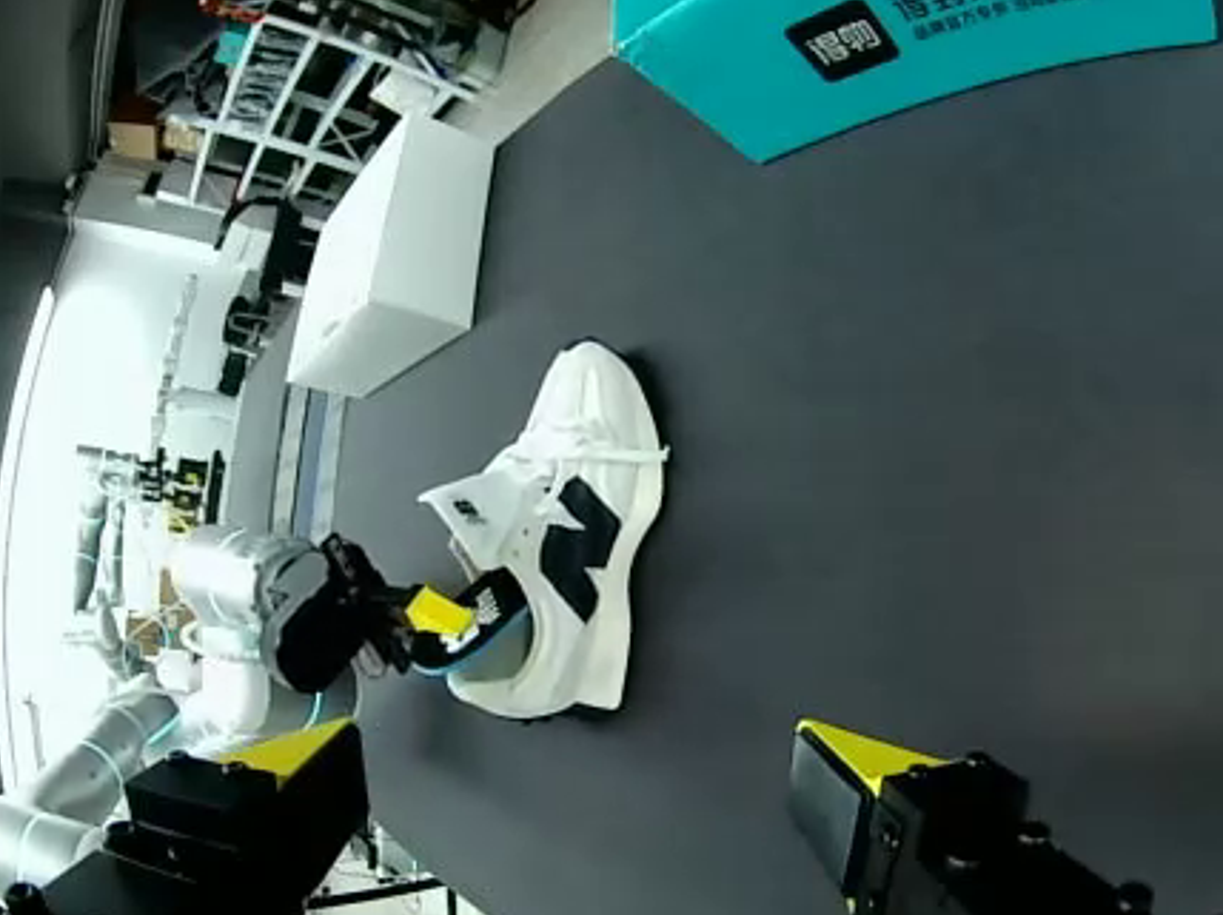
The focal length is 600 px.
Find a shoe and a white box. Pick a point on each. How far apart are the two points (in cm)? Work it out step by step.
Shoe: pixel (560, 511), depth ≈ 40.8 cm
White box: pixel (389, 295), depth ≈ 62.1 cm
Gap across the image ≈ 31.8 cm
Depth gap = 62.1 − 40.8 = 21.3 cm
Total distance = √(gap across the image² + depth gap²) = √(31.8² + 21.3²) = 38.3 cm
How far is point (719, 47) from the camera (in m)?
0.276
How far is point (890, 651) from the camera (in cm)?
29.4
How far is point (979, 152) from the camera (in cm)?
25.8
